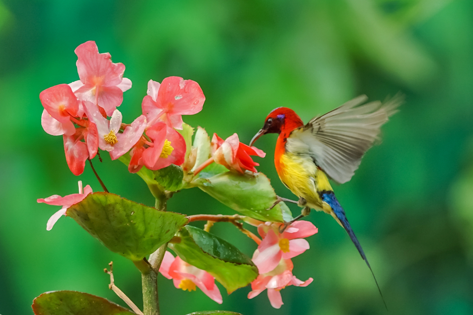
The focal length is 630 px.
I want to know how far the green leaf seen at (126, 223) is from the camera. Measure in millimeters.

about 350 mm

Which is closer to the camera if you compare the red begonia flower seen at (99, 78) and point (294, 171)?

the red begonia flower seen at (99, 78)

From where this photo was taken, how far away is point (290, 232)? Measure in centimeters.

about 41.9 cm

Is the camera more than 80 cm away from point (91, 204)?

no

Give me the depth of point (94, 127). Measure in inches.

about 13.7 in

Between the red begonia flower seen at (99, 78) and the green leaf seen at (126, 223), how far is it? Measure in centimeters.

about 8.5 cm

